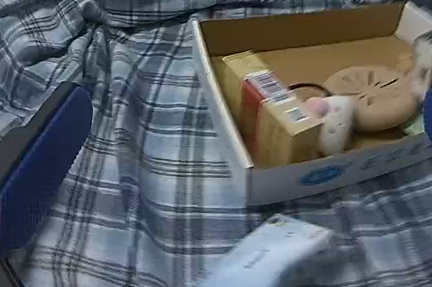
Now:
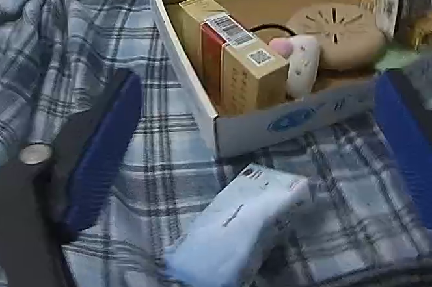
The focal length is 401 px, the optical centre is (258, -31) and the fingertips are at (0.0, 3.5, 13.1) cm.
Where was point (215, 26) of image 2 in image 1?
[255, 83]
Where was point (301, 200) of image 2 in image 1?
[322, 250]
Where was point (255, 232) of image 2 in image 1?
[276, 276]
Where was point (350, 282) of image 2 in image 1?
out of view
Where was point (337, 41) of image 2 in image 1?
[371, 104]
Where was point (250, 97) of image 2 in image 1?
[283, 152]
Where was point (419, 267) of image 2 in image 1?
out of view
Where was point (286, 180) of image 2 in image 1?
[310, 230]
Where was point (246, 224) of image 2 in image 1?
[267, 267]
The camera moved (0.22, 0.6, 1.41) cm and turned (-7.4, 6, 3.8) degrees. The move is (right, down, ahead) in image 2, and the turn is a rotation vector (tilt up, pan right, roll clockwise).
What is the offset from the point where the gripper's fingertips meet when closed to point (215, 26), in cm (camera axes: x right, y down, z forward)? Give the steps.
Same point in image 1: (255, 83)
Lens distortion: small
With the camera's turn undone = (255, 83) rotated by (7.4, -6, -3.8) degrees = (219, 30)
Parallax in x = 219 - 215 = 4 px, too small to triangulate
Estimated depth ≈ 24.3 cm
Right of the camera ≈ -2.7 cm
Down from the camera ≈ 3.6 cm
From the fingertips = (right, down, depth) - fingertips = (-2.7, 3.6, 24.3) - (0.0, 3.5, 13.1) = (-2.7, 0.1, 11.2) cm
Between the fingers? no
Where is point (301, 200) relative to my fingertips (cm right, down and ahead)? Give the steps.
Same point in image 1: (322, 250)
Lens distortion: too large to triangulate
Estimated depth ≈ 16.6 cm
Right of the camera ≈ 2.0 cm
Down from the camera ≈ 11.0 cm
From the fingertips = (right, down, depth) - fingertips = (2.0, 11.0, 16.6) - (0.0, 3.5, 13.1) = (2.0, 7.5, 3.5) cm
Between the fingers? no
